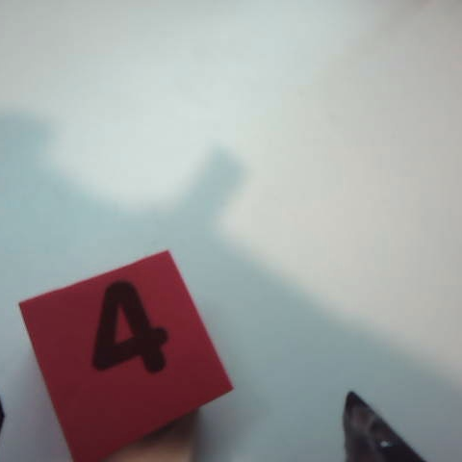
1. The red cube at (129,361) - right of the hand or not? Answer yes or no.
no
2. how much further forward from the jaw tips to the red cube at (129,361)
31mm
